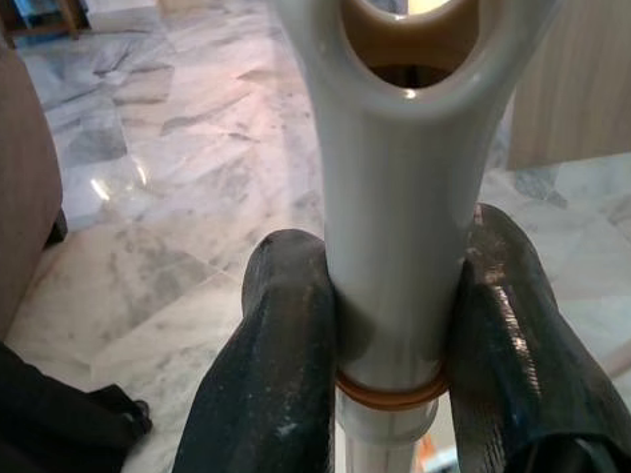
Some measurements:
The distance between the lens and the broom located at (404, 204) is 6.7 centimeters.
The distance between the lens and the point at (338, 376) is 8.8 centimeters.
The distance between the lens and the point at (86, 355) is 105.7 centimeters.
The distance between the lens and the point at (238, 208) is 136.2 centimeters.
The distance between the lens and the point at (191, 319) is 109.4 centimeters.
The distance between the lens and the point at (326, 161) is 7.1 centimeters.
